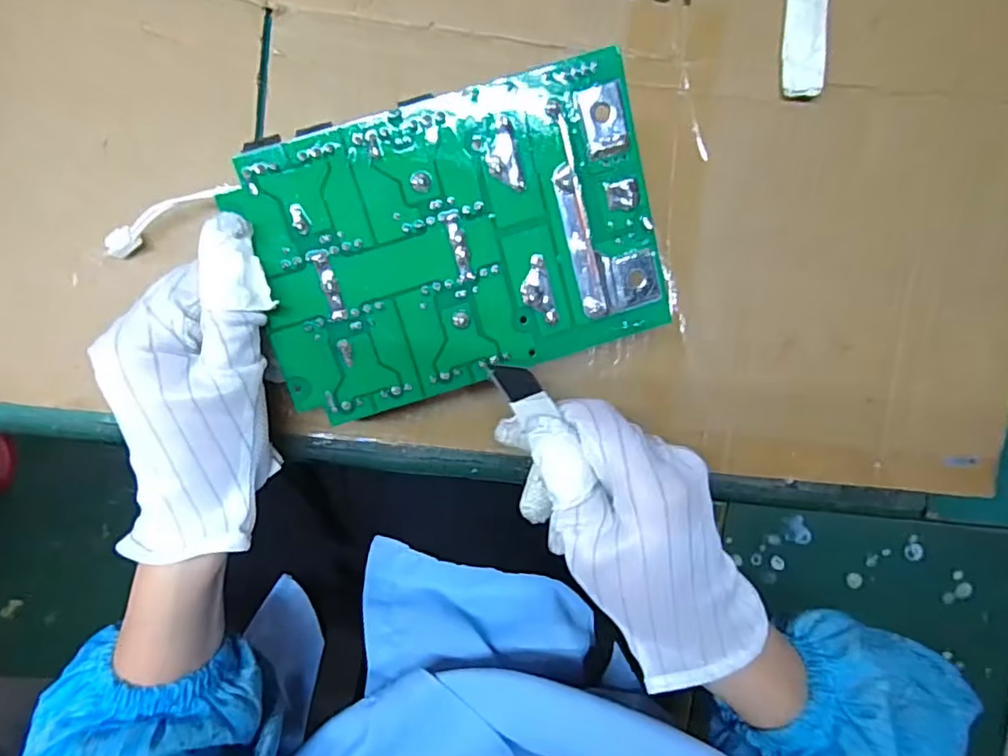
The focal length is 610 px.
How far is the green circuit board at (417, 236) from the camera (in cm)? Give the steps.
Edge pixels: (217, 207), (628, 93)
True size ≈ 17.4 cm
Apparent size = √((628 - 217)² + (207 - 93)²) = 427 px
Depth = focal length · true size / apparent size = 610 · 17.4 / 427 = 24.9 cm
